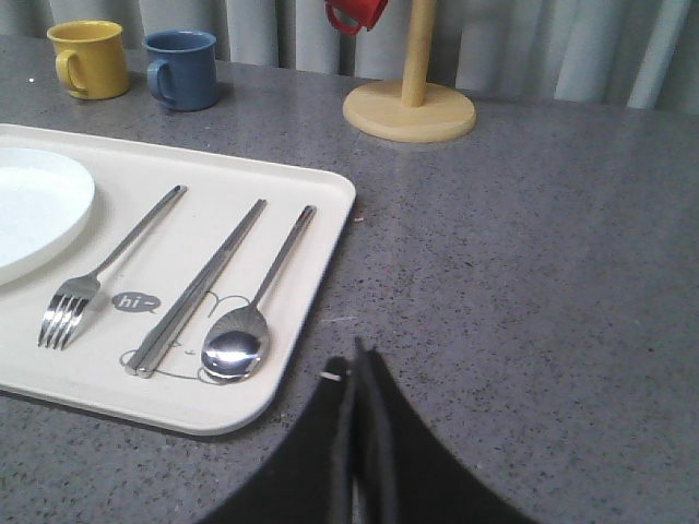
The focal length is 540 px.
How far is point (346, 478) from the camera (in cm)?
7.2
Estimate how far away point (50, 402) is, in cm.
28.9
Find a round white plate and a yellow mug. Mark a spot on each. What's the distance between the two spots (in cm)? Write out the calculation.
Round white plate: pixel (47, 190), depth ≈ 44.0 cm
Yellow mug: pixel (91, 62), depth ≈ 57.2 cm
Offset across the image ≈ 15.1 cm
Depth offset = 57.2 − 44.0 = 13.2 cm
Straight-line distance = √(offset across the image² + depth offset²) = √(15.1² + 13.2²) = 20.1 cm
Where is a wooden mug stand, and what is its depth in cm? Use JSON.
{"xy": [409, 109], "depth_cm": 58.3}
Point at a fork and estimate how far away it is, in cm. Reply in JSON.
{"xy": [76, 292], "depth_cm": 33.4}
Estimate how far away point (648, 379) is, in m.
0.316
